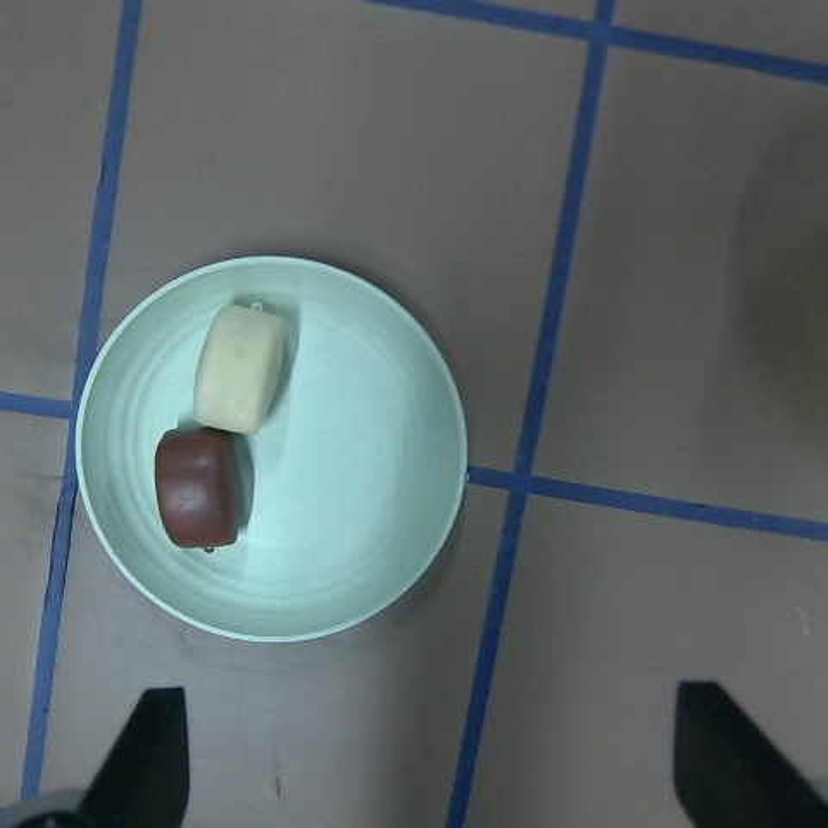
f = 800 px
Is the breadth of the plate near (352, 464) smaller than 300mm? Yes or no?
Yes.
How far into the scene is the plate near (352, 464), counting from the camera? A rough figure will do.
416mm.
